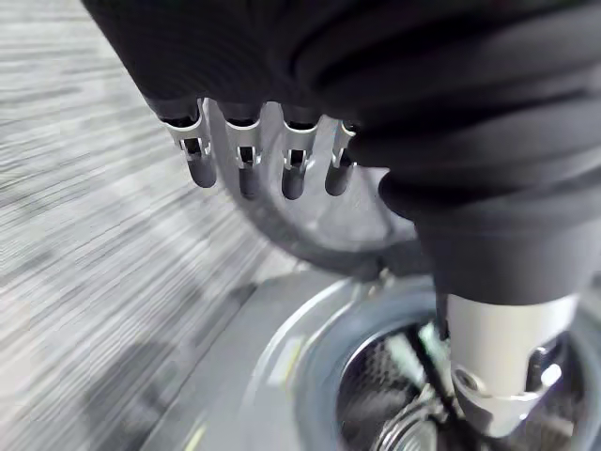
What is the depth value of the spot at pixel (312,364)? about 0.404 meters
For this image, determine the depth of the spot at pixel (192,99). about 0.084 meters
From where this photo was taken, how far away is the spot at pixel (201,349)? about 0.550 meters
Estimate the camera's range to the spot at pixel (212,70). about 0.071 meters
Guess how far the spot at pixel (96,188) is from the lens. about 0.486 meters
